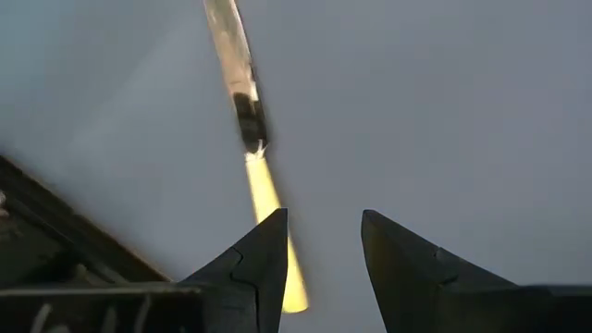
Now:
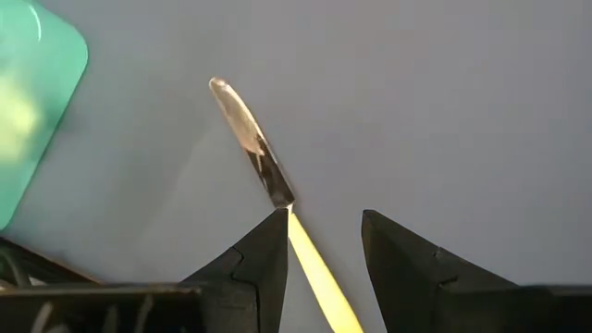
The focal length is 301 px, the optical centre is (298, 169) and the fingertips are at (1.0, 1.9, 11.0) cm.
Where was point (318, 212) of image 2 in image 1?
[290, 157]
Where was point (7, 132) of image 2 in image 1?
out of view
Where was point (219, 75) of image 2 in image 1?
out of view
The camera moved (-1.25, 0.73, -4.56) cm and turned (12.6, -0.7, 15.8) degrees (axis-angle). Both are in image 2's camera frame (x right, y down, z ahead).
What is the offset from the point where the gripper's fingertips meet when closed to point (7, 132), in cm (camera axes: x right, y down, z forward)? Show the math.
Same point in image 1: out of view, so can't triangulate
Estimated depth ≈ 18.8 cm
Right of the camera ≈ -18.4 cm
Down from the camera ≈ -2.3 cm
From the fingertips = (right, down, depth) − fingertips = (-18.4, -2.3, 18.8) − (1.0, 1.9, 11.0) = (-19.4, -4.2, 7.8) cm
Would the fingertips close on that exact spot? no
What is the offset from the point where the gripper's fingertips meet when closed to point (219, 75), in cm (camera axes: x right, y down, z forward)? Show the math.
Same point in image 1: out of view, so can't triangulate
Estimated depth ≈ 20.9 cm
Right of the camera = (x − centre x) × depth / focal length = (219 − 298) × 20.9 / 301 = -5.5 cm
Down from the camera = (y − centre y) × depth / focal length = (75 − 169) × 20.9 / 301 = -6.5 cm
From the fingertips = (right, down, depth) − fingertips = (-5.5, -6.5, 20.9) − (1.0, 1.9, 11.0) = (-6.5, -8.4, 9.9) cm
Would the fingertips close on that exact spot? no
